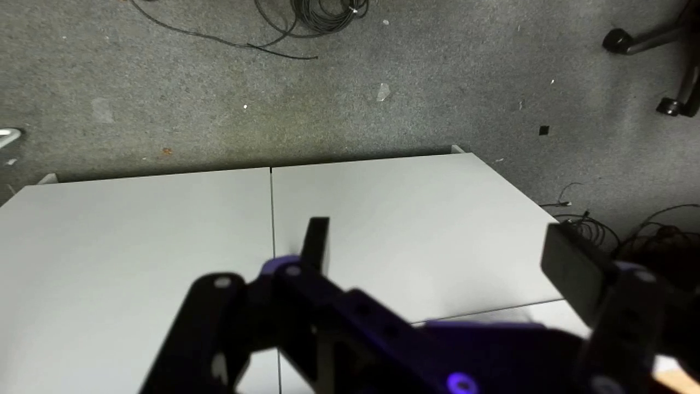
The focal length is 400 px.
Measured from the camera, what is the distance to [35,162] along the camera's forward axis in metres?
1.083

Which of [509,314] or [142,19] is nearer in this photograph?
[509,314]

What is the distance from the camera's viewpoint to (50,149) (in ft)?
3.532

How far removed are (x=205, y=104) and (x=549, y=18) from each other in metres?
1.068

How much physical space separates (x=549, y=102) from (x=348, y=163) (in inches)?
29.42

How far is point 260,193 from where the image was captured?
39.71 inches

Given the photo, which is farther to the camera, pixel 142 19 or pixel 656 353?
pixel 142 19

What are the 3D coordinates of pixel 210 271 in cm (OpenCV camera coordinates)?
(-25.7, 13.5, 72.7)

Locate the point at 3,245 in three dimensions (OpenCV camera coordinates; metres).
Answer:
(-0.682, 0.096, 0.784)

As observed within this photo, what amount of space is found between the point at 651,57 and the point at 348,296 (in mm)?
1734

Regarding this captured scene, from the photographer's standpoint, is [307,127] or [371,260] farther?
[307,127]

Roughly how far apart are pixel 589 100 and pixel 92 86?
1.549 m

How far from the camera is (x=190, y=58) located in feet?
3.460

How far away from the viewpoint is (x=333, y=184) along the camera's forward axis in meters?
1.054

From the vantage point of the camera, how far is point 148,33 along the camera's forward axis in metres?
1.009

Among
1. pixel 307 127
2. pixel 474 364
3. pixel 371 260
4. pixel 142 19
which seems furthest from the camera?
pixel 307 127

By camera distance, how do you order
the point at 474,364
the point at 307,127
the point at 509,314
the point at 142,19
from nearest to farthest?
the point at 474,364 → the point at 509,314 → the point at 142,19 → the point at 307,127

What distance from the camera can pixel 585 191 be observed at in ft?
5.220

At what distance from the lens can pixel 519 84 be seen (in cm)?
131.8

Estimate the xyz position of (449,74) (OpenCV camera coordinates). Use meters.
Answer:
(0.301, -0.379, 1.247)

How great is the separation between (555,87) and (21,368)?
1.515 metres

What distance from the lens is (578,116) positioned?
4.692 feet
